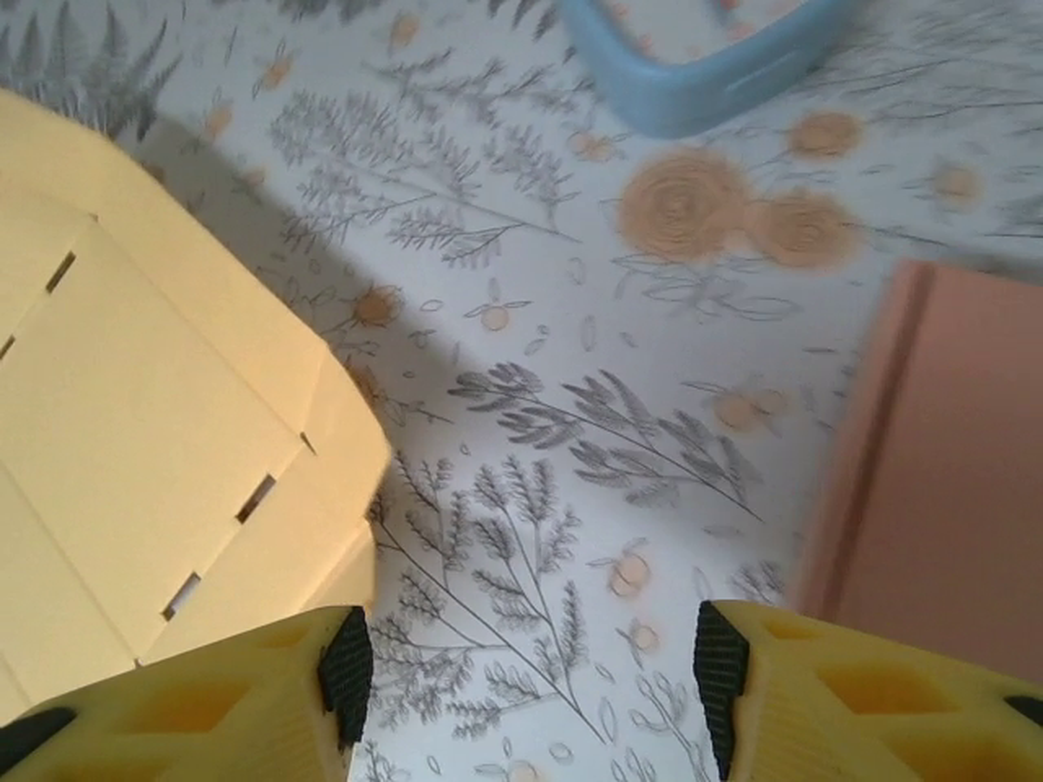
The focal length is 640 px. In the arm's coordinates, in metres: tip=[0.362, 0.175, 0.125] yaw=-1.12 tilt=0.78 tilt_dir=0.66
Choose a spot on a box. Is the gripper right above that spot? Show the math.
Box: at (147, 456)
Going straight down, the gripper lands at: (605, 617)
Offset right in the image ≈ -0.167 m
Offset up in the image ≈ 0.059 m
Image right, in the arm's axes = (cos(yaw), sin(yaw)) = (cos(-1.12), sin(-1.12)) = (0.436, -0.900)
Image up, in the arm's axes = (-sin(yaw), cos(yaw)) = (0.900, 0.436)
Move = offset right × image right + offset up × image up = -0.167 × (0.436, -0.900) + 0.059 × (0.900, 0.436) = (-0.020, 0.176) m
Goal = tip + move = (0.362, 0.175) + (-0.020, 0.176) = (0.342, 0.351) m
Length of the move = √((-0.020)² + 0.176²) = 0.177 m
Lined up (within 0.02 m)? 0.177 ≥ 0.02, so no
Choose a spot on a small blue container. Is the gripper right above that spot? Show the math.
Small blue container: at (706, 65)
Going straight down, the gripper lands at: (605, 617)
Offset right in the image ≈ 0.046 m
Offset up in the image ≈ 0.163 m
Image right, in the arm's axes = (cos(yaw), sin(yaw)) = (cos(-1.12), sin(-1.12)) = (0.436, -0.900)
Image up, in the arm's axes = (-sin(yaw), cos(yaw)) = (0.900, 0.436)
Move = offset right × image right + offset up × image up = 0.046 × (0.436, -0.900) + 0.163 × (0.900, 0.436) = (0.167, 0.030) m
Goal = tip + move = (0.362, 0.175) + (0.167, 0.030) = (0.529, 0.205) m
Length of the move = √(0.167² + 0.030²) = 0.170 m
Lined up (within 0.02 m)? 0.170 ≥ 0.02, so no
